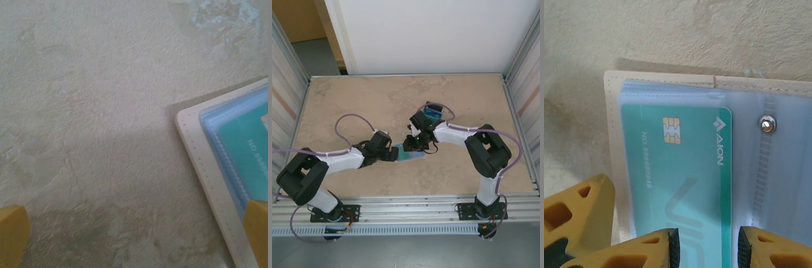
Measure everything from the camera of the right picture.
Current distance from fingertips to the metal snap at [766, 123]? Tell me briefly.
Close to 48 millimeters.
